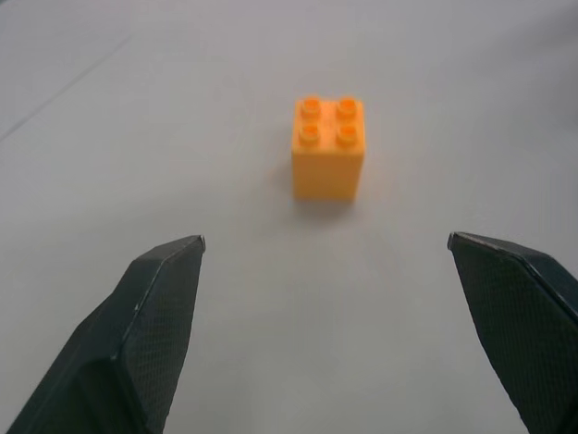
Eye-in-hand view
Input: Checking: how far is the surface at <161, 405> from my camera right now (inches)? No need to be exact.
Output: about 3 inches
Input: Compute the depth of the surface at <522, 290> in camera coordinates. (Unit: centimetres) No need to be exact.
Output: about 7 centimetres
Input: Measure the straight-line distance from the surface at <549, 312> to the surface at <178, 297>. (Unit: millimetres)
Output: about 71 millimetres
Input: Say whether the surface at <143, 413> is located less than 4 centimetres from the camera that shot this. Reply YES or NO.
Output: NO
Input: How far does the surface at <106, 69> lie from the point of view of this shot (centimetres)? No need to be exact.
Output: about 25 centimetres
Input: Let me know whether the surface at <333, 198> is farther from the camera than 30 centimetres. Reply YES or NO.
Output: NO
